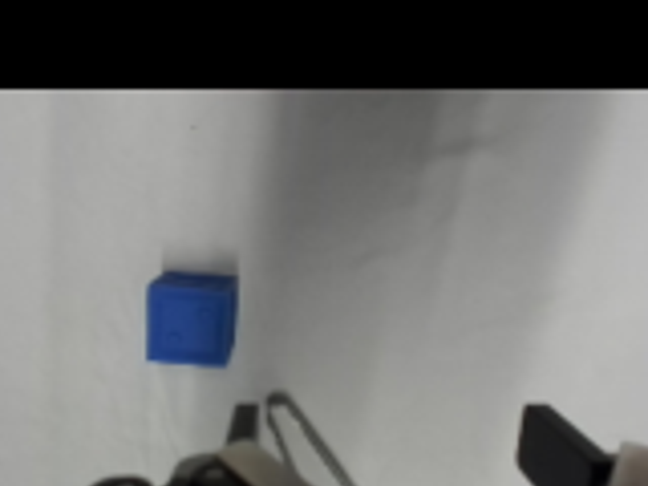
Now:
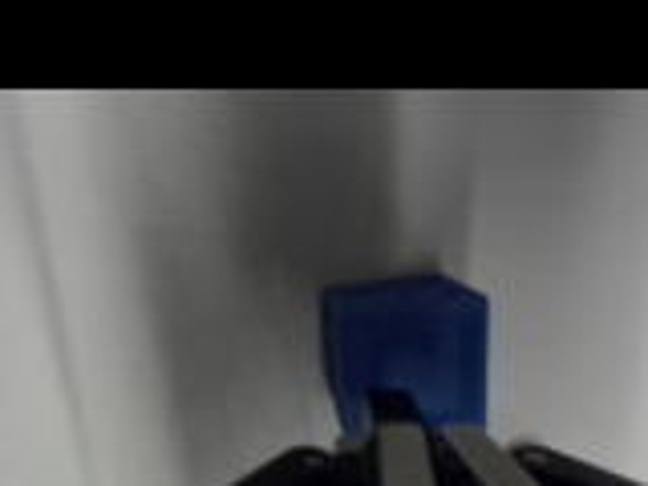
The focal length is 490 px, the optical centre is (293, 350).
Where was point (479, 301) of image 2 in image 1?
[230, 294]
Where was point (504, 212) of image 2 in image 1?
[276, 250]
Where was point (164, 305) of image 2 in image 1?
[69, 261]
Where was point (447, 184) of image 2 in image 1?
[244, 227]
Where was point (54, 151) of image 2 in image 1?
[19, 161]
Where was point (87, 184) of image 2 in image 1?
[35, 183]
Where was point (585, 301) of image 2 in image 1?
[320, 312]
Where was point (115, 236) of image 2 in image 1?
[46, 215]
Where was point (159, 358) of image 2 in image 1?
[61, 292]
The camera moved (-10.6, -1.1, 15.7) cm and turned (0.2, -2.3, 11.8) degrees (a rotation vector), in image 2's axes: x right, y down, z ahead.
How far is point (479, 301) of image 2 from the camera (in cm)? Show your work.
Same point in image 1: (230, 294)
Lens distortion: small
With the camera's turn undone = (230, 294) rotated by (-0.2, 2.3, -11.8) degrees = (240, 308)
Shift in x = 240 - 479 = -239 px
Pixels from centre = 240 - 293 = -53 px
Depth = (focal length × move right - pixels from centre × move ahead) / shift = (490 × (-10.6) - (-53) × 15.7) / (-239) = (-5194 - (-832.1)) / (-239) = -4361.9 / (-239) = 18.3 cm
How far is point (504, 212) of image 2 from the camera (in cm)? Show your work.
Same point in image 1: (276, 250)
Lens distortion: small
With the camera's turn undone = (276, 250) rotated by (-0.2, 2.3, -11.8) degrees = (276, 255)
Shift in x = 276 - 504 = -228 px
Pixels from centre = 276 - 293 = -17 px
Depth = (focal length × move right - pixels from centre × move ahead) / shift = (490 × (-10.6) - (-17) × 15.7) / (-228) = (-5194 - (-266.9)) / (-228) = -4927.1 / (-228) = 21.6 cm
